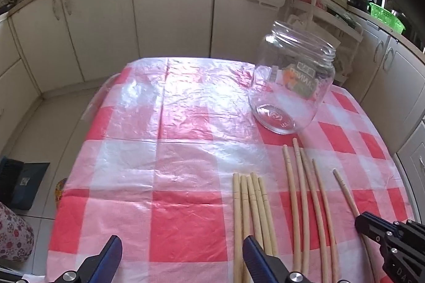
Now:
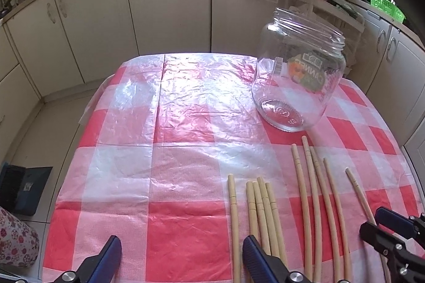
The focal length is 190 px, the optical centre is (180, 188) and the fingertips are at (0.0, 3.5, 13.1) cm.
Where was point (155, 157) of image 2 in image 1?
[158, 152]
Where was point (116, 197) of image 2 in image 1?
[122, 186]
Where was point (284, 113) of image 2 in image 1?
[277, 117]
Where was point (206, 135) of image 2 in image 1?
[206, 134]
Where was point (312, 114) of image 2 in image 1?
[304, 118]
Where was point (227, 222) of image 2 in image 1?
[223, 210]
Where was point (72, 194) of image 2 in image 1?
[80, 182]
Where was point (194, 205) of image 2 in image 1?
[194, 194]
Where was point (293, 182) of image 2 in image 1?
[283, 178]
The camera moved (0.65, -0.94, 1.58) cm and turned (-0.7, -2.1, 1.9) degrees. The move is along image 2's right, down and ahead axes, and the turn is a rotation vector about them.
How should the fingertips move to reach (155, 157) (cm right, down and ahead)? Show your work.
In image 1: (158, 152)
Lens distortion: small
With the camera's turn undone = (158, 152) rotated by (0.7, 2.1, -1.9) degrees = (164, 150)
Parallax in x = 164 − 155 = 9 px, too small to triangulate
Estimated depth ≈ 15.8 cm
Right of the camera = (x − centre x) × depth / focal length = (155 − 180) × 15.8 / 190 = -2.1 cm
Down from the camera = (y − centre y) × depth / focal length = (157 − 188) × 15.8 / 190 = -2.6 cm
From the fingertips = (right, down, depth) − fingertips = (-2.1, -2.6, 15.8) − (0.0, 3.5, 13.1) = (-2.1, -6.1, 2.7) cm
Between the fingers? no
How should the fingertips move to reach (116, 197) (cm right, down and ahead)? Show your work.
In image 1: (122, 186)
Lens distortion: too large to triangulate
Estimated depth ≈ 14.1 cm
Right of the camera ≈ -5.0 cm
Down from the camera ≈ 0.7 cm
From the fingertips = (right, down, depth) − fingertips = (-5.0, 0.7, 14.1) − (0.0, 3.5, 13.1) = (-5.0, -2.8, 1.0) cm
Between the fingers? no
